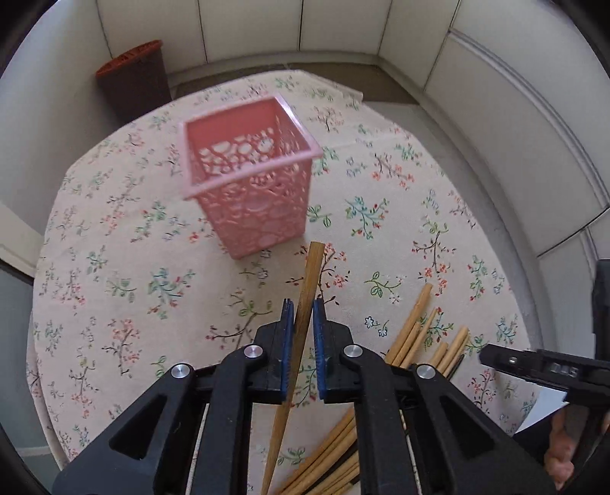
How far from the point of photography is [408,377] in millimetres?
68

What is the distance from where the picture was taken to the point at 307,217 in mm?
218

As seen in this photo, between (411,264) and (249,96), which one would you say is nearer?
(411,264)

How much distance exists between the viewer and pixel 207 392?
62 millimetres

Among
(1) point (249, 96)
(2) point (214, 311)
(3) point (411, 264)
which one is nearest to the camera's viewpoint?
(2) point (214, 311)

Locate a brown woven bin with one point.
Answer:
(134, 76)

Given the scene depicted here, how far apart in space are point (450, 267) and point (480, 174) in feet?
2.215

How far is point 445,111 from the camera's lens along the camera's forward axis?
64.3 centimetres

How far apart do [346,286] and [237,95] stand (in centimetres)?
29.7

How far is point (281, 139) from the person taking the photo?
162mm

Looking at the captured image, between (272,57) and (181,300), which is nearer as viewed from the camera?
(181,300)

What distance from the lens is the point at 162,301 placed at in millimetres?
178

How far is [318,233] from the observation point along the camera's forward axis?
0.698 ft

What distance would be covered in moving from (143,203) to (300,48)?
1025 mm

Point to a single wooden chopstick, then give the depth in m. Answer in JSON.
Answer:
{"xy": [311, 278], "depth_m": 0.117}

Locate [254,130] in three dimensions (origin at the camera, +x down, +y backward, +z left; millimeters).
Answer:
(-89, -157, 38)

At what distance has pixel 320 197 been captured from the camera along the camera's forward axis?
0.750ft

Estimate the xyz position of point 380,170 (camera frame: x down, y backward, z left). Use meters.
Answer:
(-0.090, -0.251, -0.087)

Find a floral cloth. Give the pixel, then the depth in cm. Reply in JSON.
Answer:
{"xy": [381, 213], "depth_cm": 22.7}

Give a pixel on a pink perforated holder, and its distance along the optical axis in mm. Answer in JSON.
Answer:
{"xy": [248, 179], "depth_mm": 118}

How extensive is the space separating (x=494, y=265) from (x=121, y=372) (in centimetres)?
41.4
